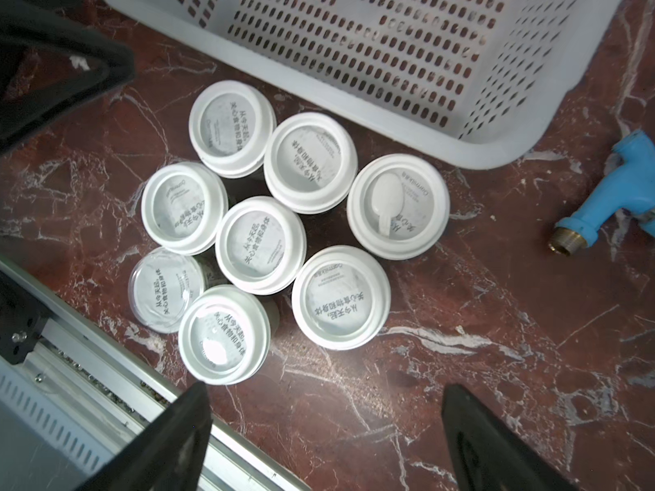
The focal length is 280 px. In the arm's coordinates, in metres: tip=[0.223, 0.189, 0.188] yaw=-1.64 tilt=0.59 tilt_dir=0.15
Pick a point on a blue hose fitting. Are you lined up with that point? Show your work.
Blue hose fitting: at (638, 199)
Where the gripper would land: (346, 334)
Offset right in the picture ~ 0.225 m
Offset up in the picture ~ 0.095 m
Picture right, in the arm's axes = (cos(yaw), sin(yaw)) = (cos(-1.64), sin(-1.64)) = (-0.069, -0.998)
Picture up, in the arm's axes = (-sin(yaw), cos(yaw)) = (0.998, -0.069)
Move = offset right * picture right + offset up * picture up = 0.225 * (-0.069, -0.998) + 0.095 * (0.998, -0.069) = (0.079, -0.231) m
Target = tip + move = (0.223, 0.189) + (0.079, -0.231) = (0.302, -0.042) m
Length of the move = sqrt(0.079**2 + (-0.231)**2) = 0.244 m
Lined up (within 0.02 m)? 0.244 >= 0.02, so no
